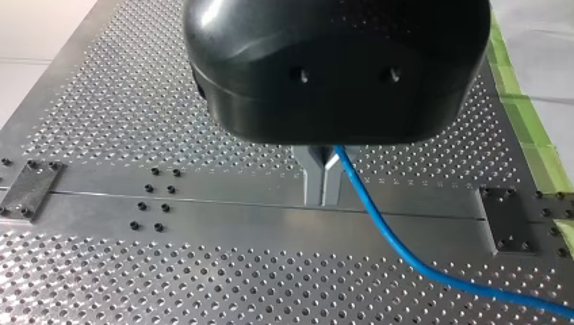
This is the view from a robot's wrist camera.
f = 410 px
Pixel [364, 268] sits 19.1 in from the camera.
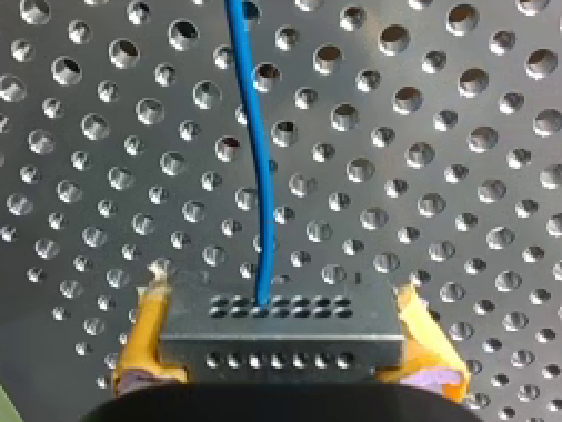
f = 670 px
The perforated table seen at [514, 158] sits 8.8 in from the camera.
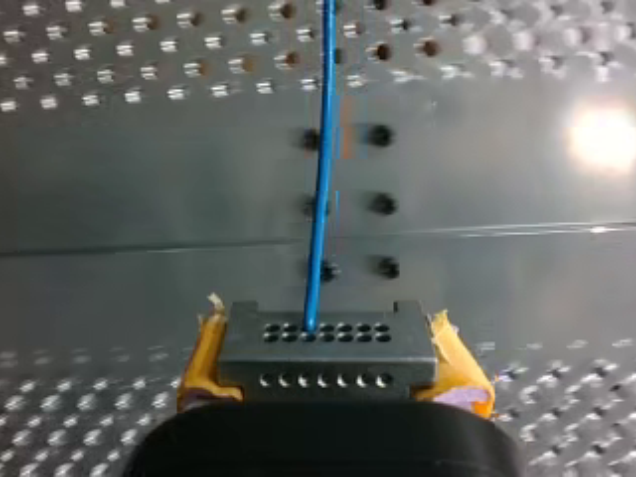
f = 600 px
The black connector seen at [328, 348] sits 4.4 in from the camera.
